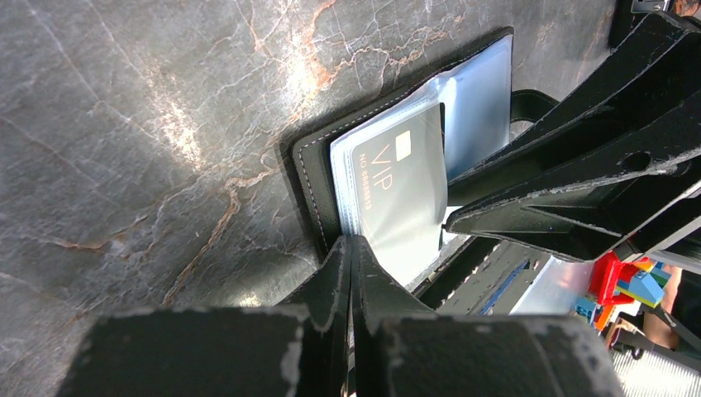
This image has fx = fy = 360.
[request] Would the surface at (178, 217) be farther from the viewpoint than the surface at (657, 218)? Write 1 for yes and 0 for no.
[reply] 0
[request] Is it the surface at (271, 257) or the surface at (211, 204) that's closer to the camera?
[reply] The surface at (211, 204)
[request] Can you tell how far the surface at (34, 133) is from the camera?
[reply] 7.4 cm
